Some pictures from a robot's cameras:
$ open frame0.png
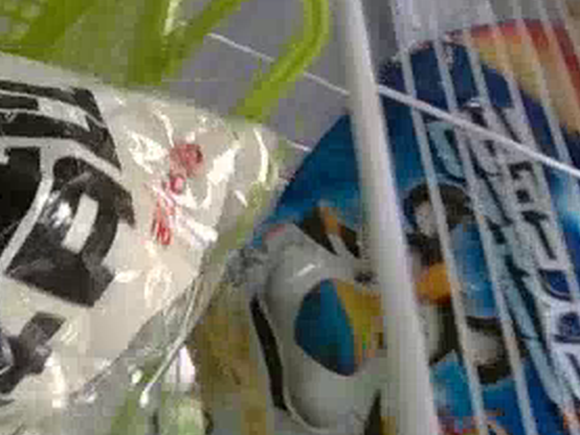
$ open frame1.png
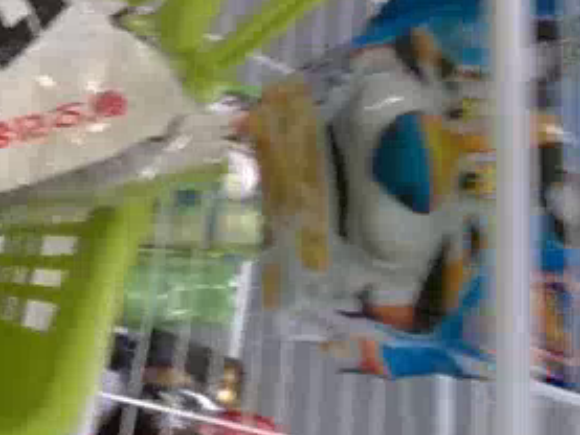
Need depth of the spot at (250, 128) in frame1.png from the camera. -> It's roughly 21.4 inches from the lens.
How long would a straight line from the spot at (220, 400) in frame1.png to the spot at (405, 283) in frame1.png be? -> It's about 12.9 inches.
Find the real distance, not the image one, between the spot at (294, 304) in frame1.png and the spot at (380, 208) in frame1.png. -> It comes to 3.2 inches.
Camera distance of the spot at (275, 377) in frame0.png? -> It's about 19.7 inches away.
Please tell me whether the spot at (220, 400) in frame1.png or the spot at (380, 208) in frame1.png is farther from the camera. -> I think the spot at (220, 400) in frame1.png.
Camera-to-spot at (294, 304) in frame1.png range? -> It's 19.4 inches away.
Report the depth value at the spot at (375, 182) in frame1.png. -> 18.0 inches or so.
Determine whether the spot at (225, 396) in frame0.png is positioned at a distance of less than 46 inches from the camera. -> Yep.
